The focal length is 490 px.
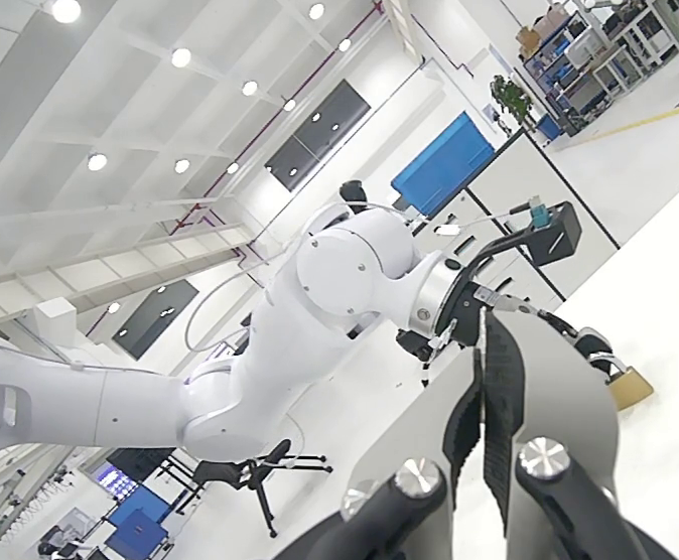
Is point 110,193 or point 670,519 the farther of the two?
point 110,193

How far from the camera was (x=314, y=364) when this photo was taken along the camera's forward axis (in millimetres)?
481

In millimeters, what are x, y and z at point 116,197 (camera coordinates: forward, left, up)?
(6374, 2551, 933)

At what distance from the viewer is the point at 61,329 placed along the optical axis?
227.07 inches

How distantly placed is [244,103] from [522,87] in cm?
337.1

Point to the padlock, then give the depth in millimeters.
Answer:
[632,385], 378 millimeters

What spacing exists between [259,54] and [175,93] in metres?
1.096

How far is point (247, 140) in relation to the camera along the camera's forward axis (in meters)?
6.786

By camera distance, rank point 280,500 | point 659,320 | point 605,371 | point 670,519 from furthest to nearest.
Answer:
point 280,500 → point 659,320 → point 605,371 → point 670,519

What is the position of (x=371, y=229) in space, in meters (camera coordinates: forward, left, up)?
(0.432, -0.028, 0.044)

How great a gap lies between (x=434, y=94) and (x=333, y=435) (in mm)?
4233

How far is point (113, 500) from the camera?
4.951 m

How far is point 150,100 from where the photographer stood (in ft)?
18.117

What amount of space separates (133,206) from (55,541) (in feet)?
12.288

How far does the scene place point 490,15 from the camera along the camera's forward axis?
489.5 cm

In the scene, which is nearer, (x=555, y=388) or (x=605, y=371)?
(x=555, y=388)

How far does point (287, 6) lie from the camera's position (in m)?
5.743

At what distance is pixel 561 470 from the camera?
0.073 metres
